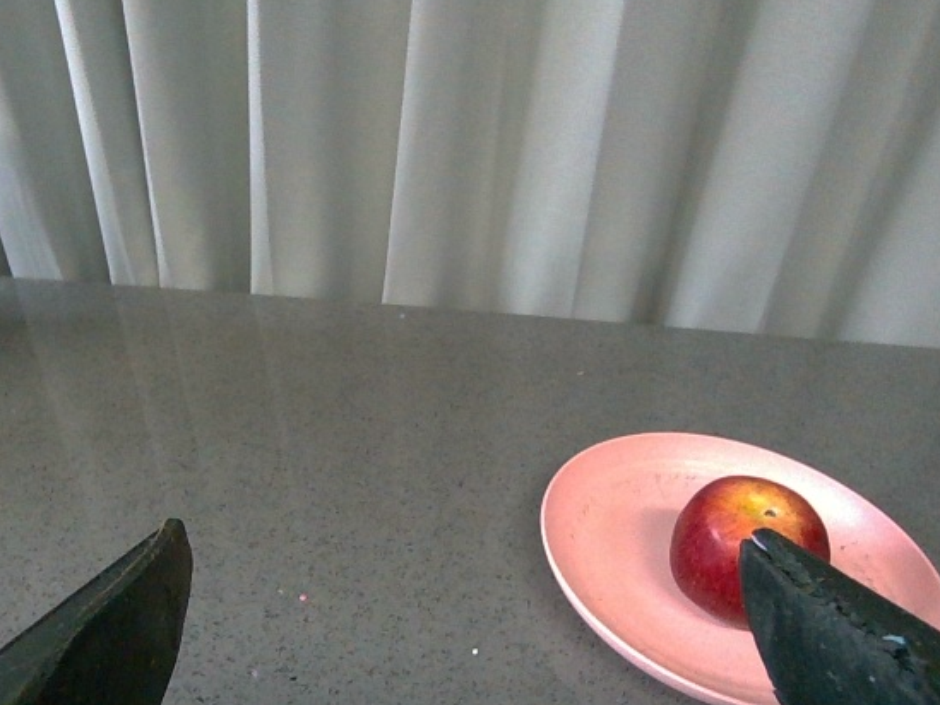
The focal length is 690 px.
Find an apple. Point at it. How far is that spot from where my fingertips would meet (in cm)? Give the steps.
Where the fingertips would meet: at (455, 549), depth: about 10.2 cm
Apple: at (723, 541), depth: about 36.1 cm
Forward = object depth - fingertip depth = 36.1 - 10.2 = 25.9 cm
Right of the fingertips: about 16.5 cm
Down from the fingertips: about 5.1 cm
Total distance = sqrt(forward^2 + right^2 + down^2) = sqrt(25.9^2 + 16.5^2 + 5.1^2) = 31.1 cm
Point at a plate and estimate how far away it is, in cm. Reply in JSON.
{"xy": [613, 531], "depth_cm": 44.8}
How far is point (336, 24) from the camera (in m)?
0.608
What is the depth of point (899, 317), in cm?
69.7
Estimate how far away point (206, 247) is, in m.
0.763
